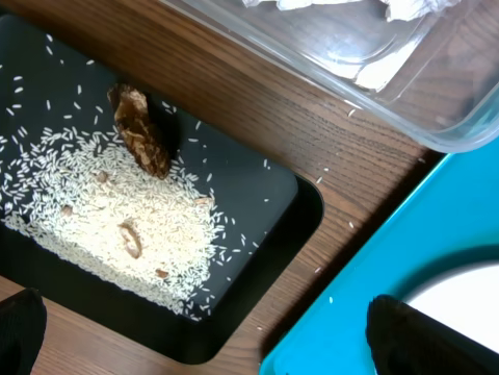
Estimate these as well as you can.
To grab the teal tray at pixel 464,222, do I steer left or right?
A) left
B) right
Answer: B
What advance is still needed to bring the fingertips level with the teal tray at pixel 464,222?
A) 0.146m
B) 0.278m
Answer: A
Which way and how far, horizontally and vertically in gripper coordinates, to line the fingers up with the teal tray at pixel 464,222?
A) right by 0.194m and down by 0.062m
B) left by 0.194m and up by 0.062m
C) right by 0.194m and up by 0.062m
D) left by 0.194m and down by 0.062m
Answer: A
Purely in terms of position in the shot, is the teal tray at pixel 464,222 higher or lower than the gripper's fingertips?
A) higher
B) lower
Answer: A
